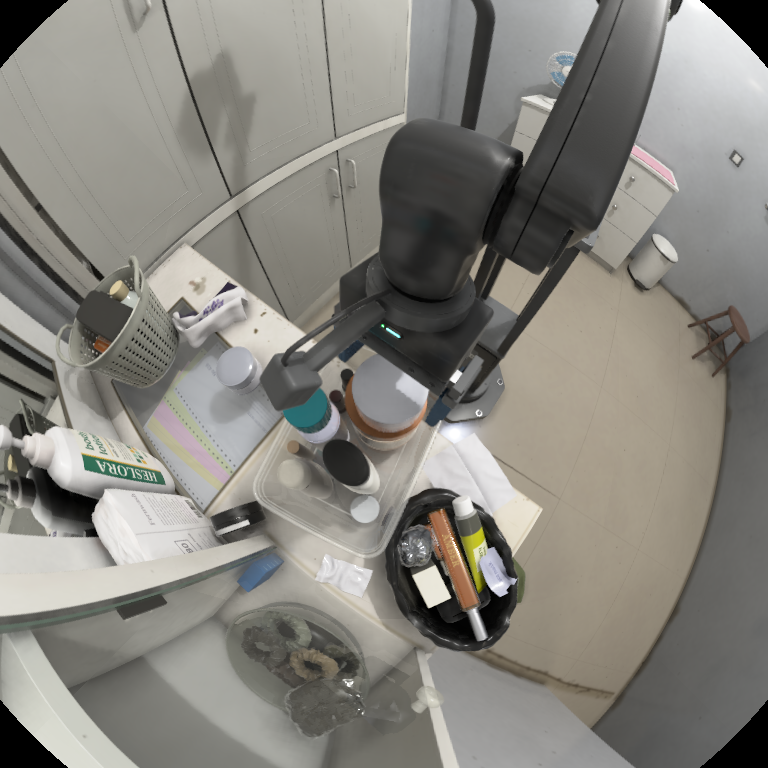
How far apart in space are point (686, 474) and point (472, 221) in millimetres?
2071

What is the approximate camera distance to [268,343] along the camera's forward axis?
479 millimetres

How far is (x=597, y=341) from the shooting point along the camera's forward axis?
134.6cm

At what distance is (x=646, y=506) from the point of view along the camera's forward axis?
1.02 metres

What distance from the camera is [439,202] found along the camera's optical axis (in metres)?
0.11

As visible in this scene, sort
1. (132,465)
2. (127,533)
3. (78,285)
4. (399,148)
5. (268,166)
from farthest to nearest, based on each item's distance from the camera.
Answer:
(268,166), (78,285), (132,465), (127,533), (399,148)

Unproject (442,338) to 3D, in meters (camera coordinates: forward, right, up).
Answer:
(0.171, 0.034, 0.027)

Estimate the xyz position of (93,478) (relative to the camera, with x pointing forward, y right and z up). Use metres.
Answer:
(0.217, -0.335, -0.109)

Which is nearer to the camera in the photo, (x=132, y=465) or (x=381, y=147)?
(x=132, y=465)

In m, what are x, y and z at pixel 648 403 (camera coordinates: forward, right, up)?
(1.216, 1.482, -0.109)

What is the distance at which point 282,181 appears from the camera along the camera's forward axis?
2.376ft

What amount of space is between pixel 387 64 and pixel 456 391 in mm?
1165

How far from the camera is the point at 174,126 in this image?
0.36 metres

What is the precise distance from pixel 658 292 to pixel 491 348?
6.626 ft

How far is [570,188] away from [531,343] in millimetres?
1420

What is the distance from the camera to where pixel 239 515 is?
1.034 ft

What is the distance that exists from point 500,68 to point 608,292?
1.73 metres

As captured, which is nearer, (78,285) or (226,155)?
(78,285)

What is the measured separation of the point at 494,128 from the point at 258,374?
2.44 meters

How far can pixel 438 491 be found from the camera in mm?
337

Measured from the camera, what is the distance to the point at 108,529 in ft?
0.65

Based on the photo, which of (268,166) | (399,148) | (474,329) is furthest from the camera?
(268,166)

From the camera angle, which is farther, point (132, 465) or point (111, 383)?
point (111, 383)
